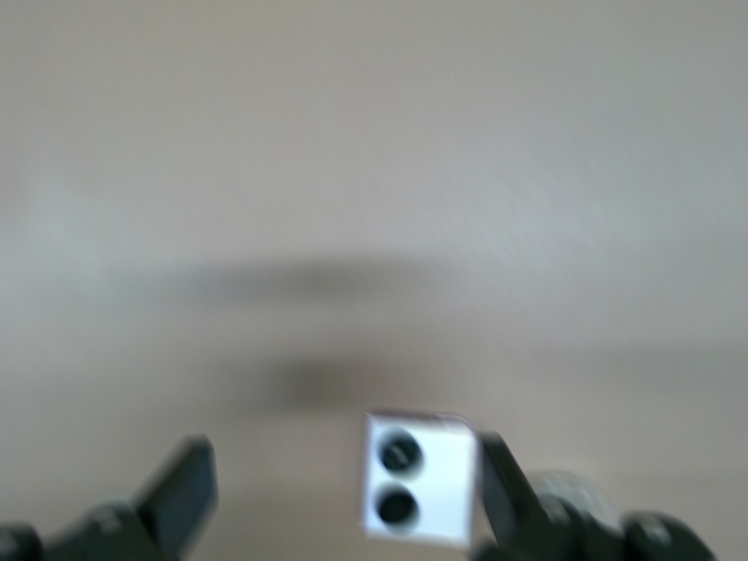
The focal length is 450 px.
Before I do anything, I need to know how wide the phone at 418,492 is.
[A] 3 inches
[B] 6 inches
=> [A] 3 inches
